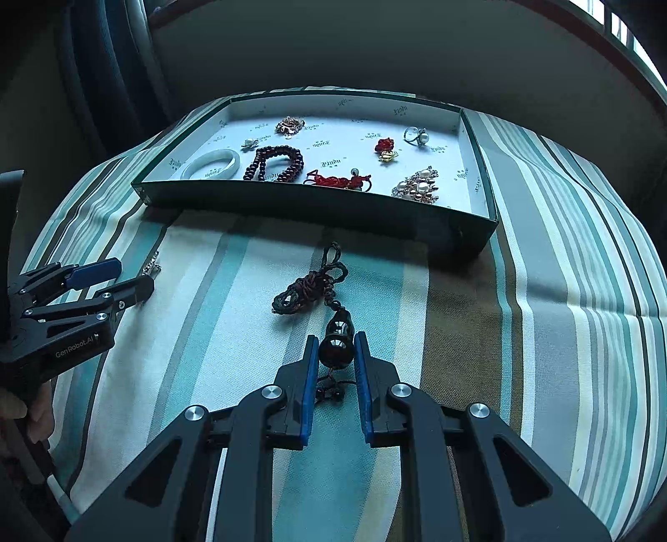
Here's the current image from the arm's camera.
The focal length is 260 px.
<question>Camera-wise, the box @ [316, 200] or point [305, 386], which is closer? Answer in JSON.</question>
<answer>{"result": "point [305, 386]"}</answer>
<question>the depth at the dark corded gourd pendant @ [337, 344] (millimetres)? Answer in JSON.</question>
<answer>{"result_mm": 114}</answer>
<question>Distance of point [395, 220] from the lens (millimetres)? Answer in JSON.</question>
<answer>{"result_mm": 159}</answer>
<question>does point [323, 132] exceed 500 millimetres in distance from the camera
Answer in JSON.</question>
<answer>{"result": false}</answer>
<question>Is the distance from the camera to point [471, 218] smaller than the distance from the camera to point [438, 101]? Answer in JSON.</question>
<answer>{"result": true}</answer>
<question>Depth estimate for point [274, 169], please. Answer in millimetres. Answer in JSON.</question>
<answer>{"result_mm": 224}</answer>
